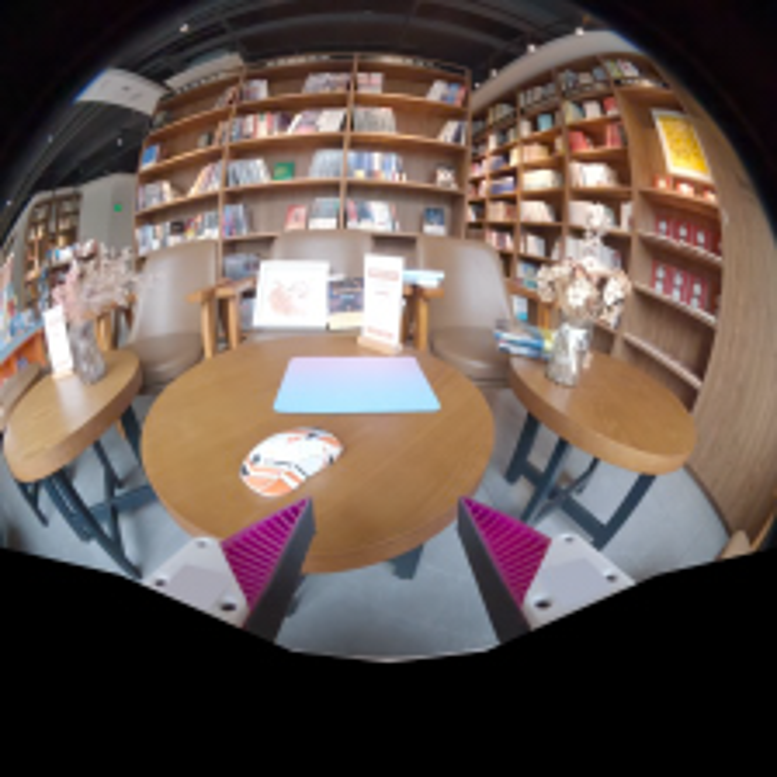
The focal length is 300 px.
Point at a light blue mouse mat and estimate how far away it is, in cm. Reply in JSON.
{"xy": [362, 386], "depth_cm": 51.6}
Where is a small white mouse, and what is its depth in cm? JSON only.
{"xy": [293, 456], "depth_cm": 31.8}
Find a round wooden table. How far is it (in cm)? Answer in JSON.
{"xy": [400, 452], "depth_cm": 37.5}
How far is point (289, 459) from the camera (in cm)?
31.3
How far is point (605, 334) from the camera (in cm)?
179.3
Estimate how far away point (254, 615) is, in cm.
6.2
